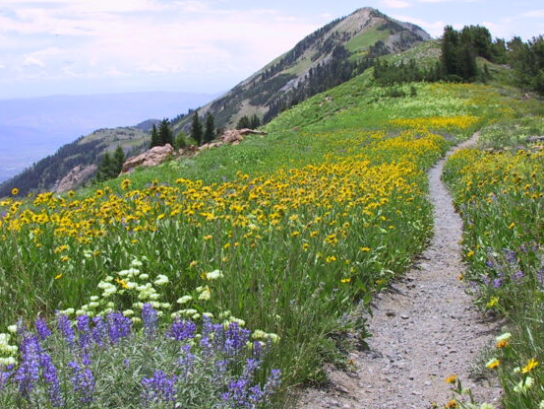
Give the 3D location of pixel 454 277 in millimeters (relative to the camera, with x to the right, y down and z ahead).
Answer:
(2746, 1092, 7909)

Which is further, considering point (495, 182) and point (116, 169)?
point (116, 169)

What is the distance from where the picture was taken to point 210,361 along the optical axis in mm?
3058

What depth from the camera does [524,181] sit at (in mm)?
9381

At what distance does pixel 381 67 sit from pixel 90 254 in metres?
59.2

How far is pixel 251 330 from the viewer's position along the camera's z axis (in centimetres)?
422

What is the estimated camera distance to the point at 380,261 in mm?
7509

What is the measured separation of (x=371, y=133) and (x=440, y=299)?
73.7ft

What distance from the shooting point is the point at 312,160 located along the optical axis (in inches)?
799

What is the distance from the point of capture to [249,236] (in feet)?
20.9

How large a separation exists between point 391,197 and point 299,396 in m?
7.20

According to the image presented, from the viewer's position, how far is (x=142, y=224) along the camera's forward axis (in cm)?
653

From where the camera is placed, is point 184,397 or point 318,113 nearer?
point 184,397

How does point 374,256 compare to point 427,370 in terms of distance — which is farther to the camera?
point 374,256

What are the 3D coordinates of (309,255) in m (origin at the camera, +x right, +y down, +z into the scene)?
(0.44, 0.60, 6.16)

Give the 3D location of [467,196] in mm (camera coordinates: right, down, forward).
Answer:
(4632, -188, 12441)

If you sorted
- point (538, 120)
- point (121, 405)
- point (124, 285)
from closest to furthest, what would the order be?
point (121, 405), point (124, 285), point (538, 120)

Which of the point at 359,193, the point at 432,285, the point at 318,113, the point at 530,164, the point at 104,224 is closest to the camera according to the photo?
the point at 104,224

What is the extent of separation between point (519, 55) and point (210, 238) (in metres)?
46.1

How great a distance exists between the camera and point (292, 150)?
25.9m

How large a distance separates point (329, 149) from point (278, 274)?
63.2 feet

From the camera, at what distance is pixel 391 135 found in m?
27.7

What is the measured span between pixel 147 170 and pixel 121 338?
78.6ft
